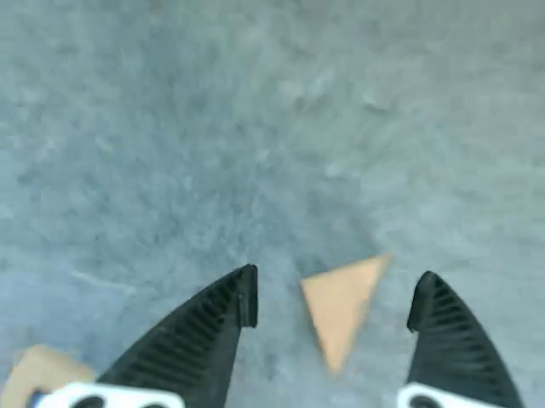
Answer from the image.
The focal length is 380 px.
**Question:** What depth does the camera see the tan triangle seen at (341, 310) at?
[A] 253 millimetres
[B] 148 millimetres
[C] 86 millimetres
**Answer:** B

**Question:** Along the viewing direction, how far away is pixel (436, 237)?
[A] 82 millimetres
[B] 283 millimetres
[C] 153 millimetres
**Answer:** C

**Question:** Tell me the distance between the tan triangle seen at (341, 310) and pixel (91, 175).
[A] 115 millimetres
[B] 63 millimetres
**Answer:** A

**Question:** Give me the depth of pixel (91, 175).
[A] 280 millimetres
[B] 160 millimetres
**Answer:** B

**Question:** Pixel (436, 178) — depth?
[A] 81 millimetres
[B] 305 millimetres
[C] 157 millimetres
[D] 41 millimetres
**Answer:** C

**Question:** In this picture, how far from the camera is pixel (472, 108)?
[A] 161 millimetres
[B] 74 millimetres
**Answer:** A

